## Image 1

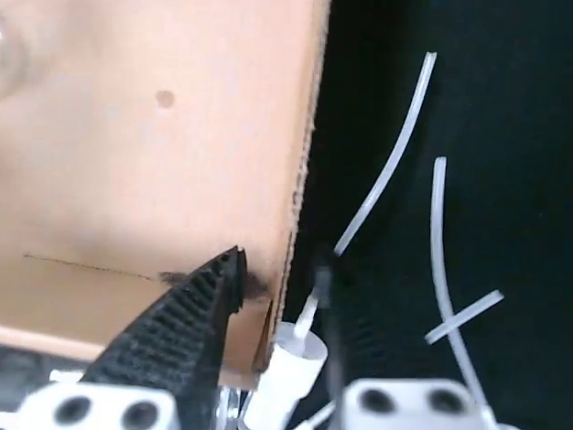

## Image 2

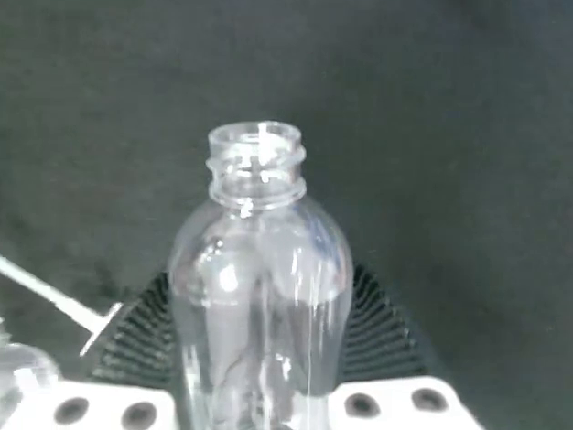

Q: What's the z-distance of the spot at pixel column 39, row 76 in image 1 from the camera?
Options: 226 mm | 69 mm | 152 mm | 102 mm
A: 152 mm
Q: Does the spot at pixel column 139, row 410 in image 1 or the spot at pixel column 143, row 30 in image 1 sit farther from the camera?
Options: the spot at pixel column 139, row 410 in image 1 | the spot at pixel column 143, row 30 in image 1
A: the spot at pixel column 143, row 30 in image 1
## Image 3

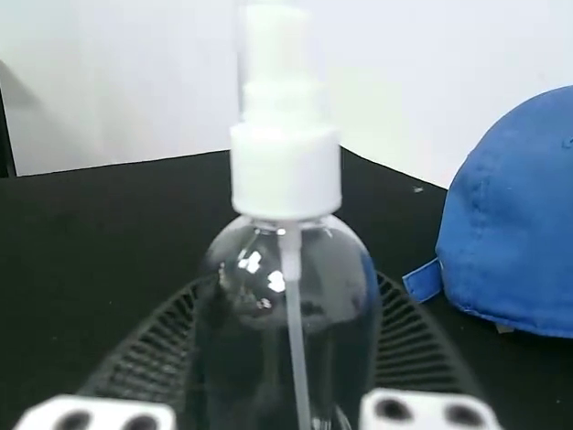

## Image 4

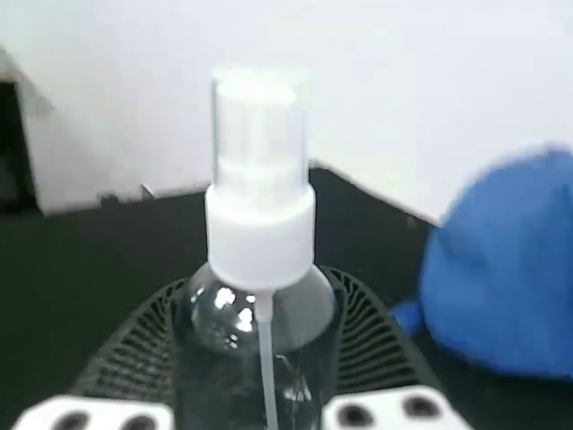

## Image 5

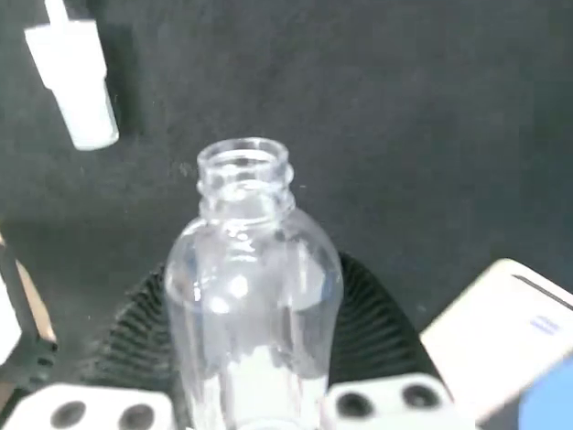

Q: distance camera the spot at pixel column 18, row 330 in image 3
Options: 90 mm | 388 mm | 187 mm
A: 187 mm
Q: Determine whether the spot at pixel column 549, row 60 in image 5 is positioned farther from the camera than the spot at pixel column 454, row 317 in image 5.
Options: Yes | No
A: No
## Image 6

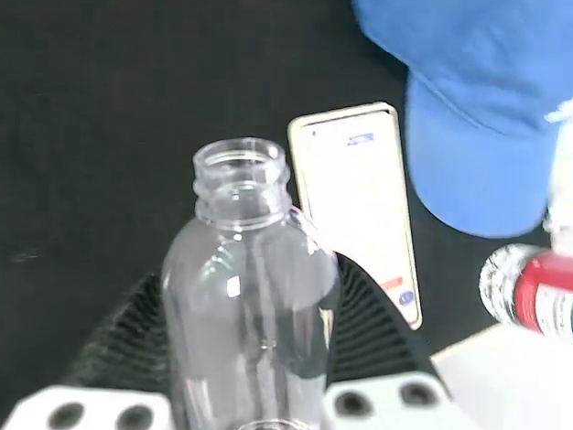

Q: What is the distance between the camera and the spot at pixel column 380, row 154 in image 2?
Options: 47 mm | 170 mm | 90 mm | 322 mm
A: 170 mm
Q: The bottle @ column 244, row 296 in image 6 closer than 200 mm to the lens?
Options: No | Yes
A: Yes
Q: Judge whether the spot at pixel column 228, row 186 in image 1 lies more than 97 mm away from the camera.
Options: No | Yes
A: Yes
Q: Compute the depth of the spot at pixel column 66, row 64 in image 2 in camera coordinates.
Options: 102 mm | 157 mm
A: 157 mm
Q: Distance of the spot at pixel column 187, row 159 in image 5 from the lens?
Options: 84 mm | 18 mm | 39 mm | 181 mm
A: 181 mm
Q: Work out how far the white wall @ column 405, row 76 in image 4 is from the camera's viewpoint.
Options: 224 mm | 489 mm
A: 489 mm
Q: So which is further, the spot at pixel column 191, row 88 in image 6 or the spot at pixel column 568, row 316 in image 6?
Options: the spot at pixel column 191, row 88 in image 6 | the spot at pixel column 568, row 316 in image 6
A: the spot at pixel column 568, row 316 in image 6
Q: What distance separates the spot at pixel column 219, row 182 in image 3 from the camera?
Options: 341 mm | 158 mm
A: 341 mm
